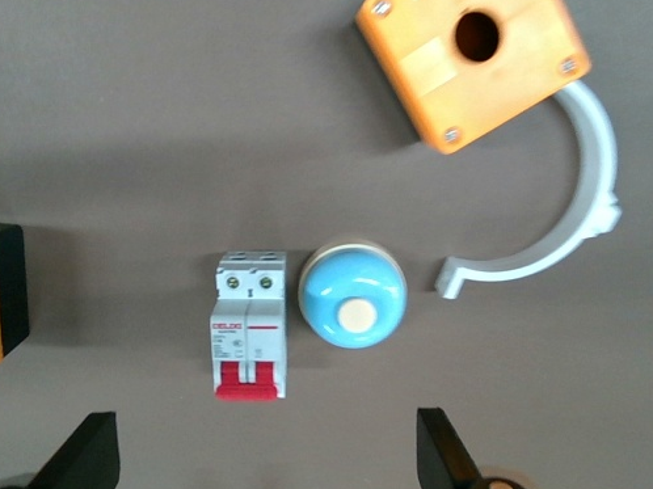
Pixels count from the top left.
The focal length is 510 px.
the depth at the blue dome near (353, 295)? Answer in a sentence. That's 10.9 in.
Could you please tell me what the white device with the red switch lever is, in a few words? A circuit breaker
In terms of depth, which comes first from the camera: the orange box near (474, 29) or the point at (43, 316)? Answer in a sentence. The orange box near (474, 29) is nearer.
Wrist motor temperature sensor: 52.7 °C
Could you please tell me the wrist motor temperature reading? 52.7 °C
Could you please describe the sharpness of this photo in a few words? Slightly soft, but clear enough
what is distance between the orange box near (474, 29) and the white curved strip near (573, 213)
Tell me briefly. ~5.2 in
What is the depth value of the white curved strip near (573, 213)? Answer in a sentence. I'd estimate 11.8 in.
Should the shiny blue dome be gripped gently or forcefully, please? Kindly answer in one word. Gently
